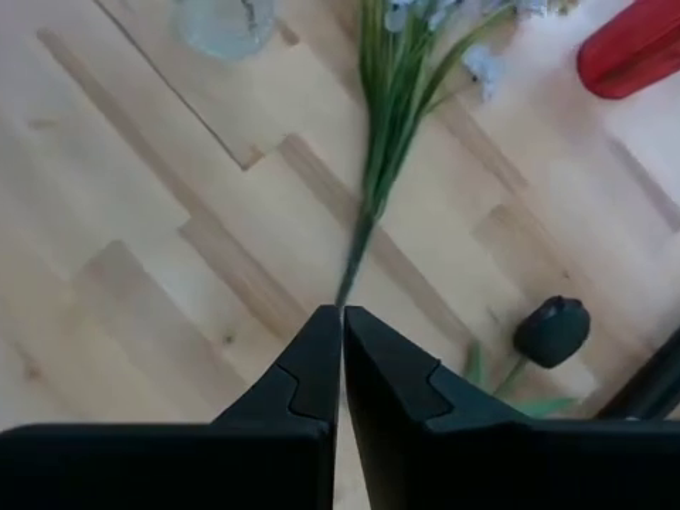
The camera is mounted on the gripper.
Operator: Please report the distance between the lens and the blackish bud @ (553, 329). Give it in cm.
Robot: That's 29.2 centimetres.
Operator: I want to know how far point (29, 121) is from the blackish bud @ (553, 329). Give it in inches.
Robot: Best guess: 13.8 inches.
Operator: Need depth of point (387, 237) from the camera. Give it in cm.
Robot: Somewhere near 30.7 centimetres.
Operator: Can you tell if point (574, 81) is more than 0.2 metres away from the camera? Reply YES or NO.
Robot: YES
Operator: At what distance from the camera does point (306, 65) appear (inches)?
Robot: Approximately 12.0 inches.
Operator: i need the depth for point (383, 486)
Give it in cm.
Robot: Maybe 7.9 centimetres.
